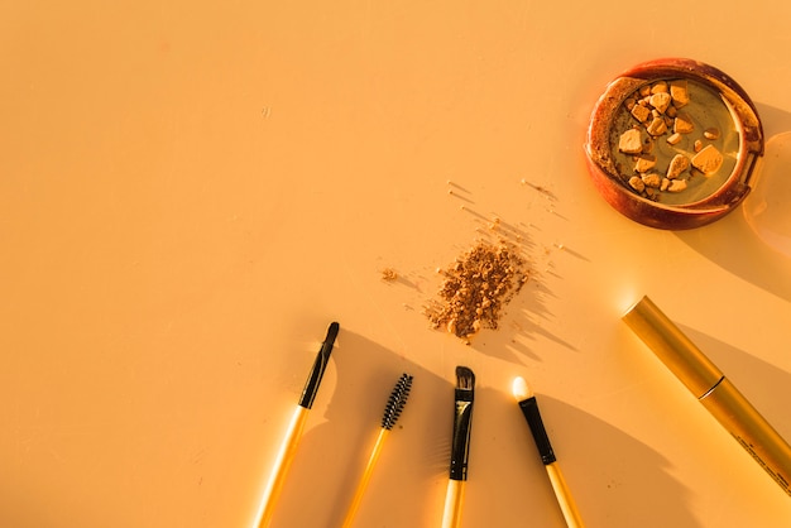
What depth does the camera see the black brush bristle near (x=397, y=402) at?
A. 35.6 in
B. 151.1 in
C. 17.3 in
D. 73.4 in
C. 17.3 in
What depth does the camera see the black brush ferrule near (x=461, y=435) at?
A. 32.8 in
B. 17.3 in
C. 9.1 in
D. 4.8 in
B. 17.3 in
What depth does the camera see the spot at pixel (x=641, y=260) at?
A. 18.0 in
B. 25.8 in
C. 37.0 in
A. 18.0 in
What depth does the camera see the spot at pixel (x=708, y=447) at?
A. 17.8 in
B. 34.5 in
A. 17.8 in
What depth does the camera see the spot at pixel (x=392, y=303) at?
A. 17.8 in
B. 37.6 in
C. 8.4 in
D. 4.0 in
A. 17.8 in
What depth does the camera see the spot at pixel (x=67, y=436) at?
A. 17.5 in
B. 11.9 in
A. 17.5 in
